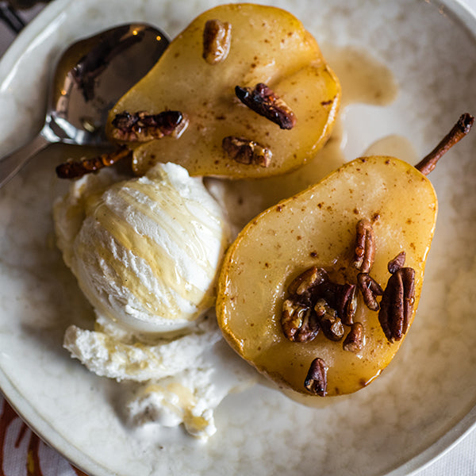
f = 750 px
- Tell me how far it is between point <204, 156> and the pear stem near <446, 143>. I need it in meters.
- 0.085 m
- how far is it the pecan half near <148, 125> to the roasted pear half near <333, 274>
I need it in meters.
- 0.083 m
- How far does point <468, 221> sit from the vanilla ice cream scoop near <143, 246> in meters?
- 0.118 m
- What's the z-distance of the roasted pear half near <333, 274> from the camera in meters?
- 0.252 m
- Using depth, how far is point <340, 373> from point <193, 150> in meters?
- 0.093 m
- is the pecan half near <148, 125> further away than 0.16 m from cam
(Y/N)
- Y
